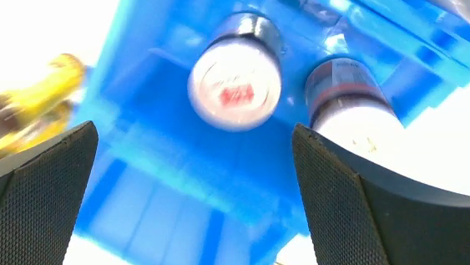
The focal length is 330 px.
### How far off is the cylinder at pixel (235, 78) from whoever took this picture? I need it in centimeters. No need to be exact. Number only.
22

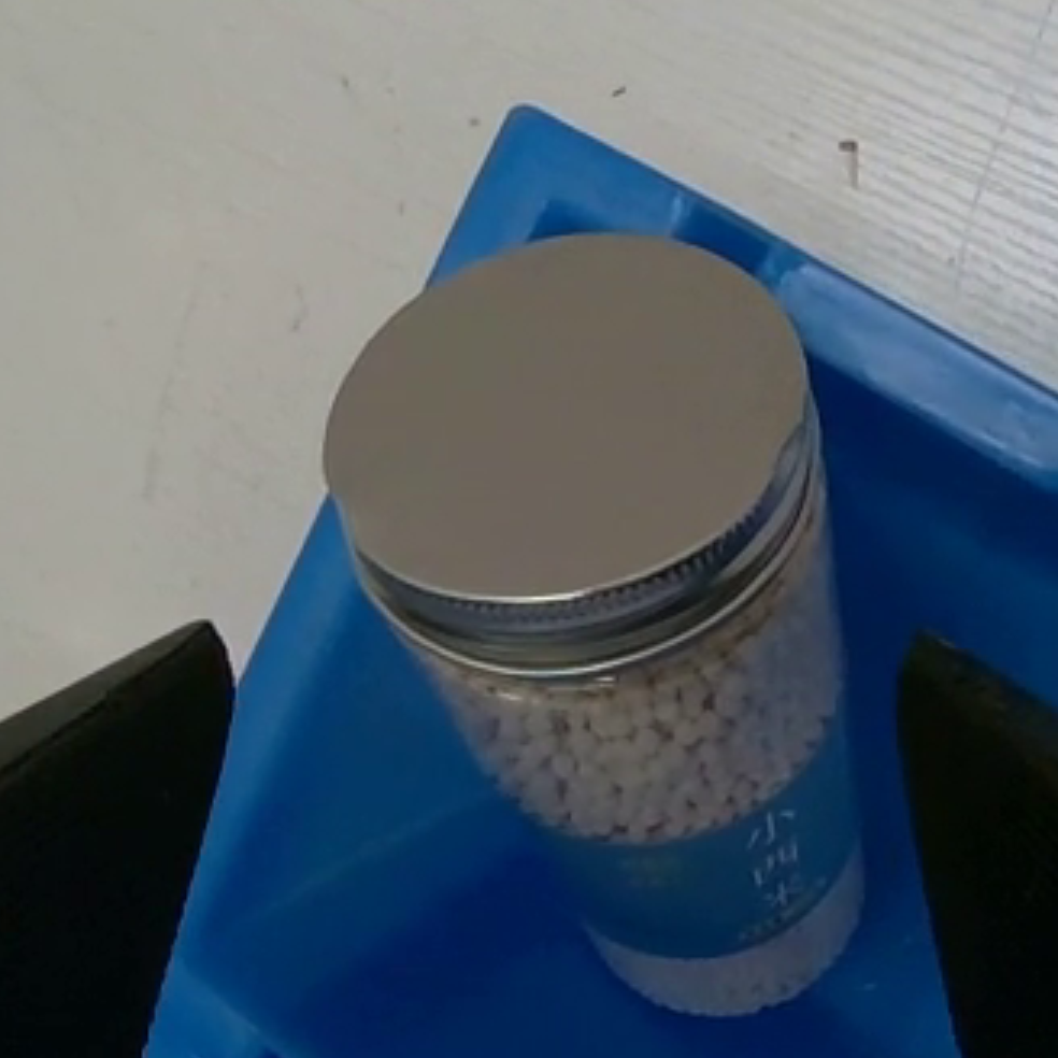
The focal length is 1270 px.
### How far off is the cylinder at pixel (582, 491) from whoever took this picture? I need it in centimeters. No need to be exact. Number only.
14

